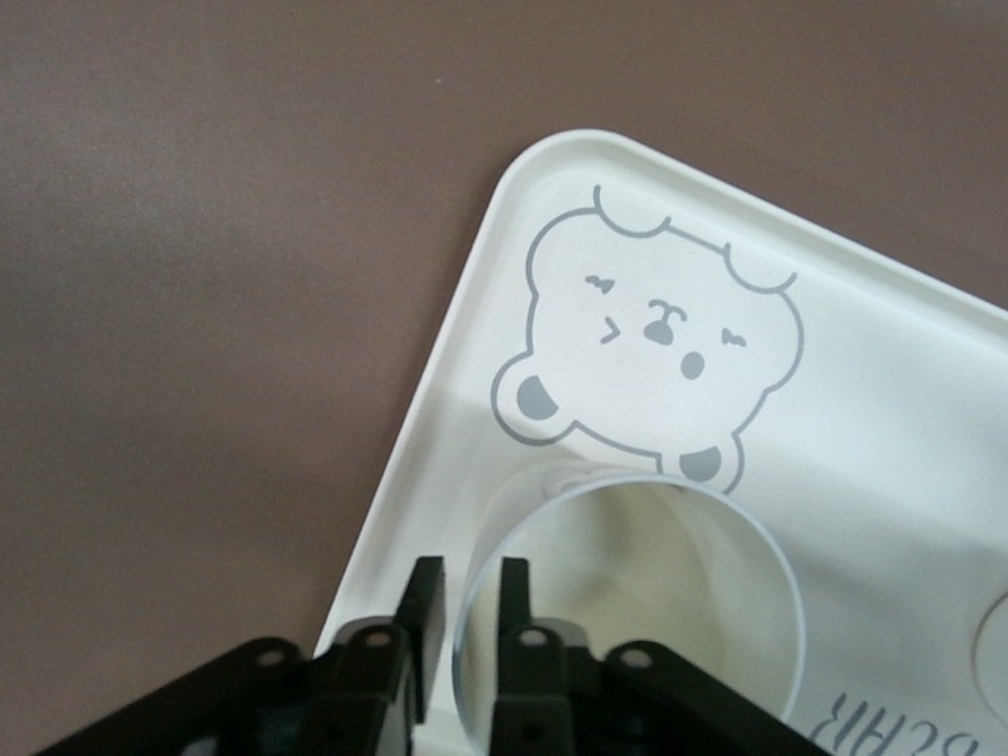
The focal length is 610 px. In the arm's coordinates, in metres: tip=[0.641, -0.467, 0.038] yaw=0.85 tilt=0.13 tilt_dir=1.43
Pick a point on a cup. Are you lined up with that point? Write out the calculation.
Cup: pixel (662, 597)
Going straight down, the gripper lands at: (470, 615)
Offset right in the image ≈ 0.063 m
Offset up in the image ≈ -0.008 m, ignoring height (the point only appears above the landing spot because of the viewpoint)
Image right, in the arm's axes = (cos(yaw), sin(yaw)) = (cos(0.85), sin(0.85)) = (0.660, 0.751)
Image up, in the arm's axes = (-sin(yaw), cos(yaw)) = (-0.751, 0.660)
Move = offset right × image right + offset up × image up = 0.063 × (0.660, 0.751) + (-0.008) × (-0.751, 0.660) = (0.048, 0.042) m
Goal = tip + move = (0.641, -0.467) + (0.048, 0.042) = (0.689, -0.425) m
Length of the move = √(0.048² + 0.042²) = 0.064 m
Lined up (within 0.02 m)? 0.064 ≥ 0.02, so no
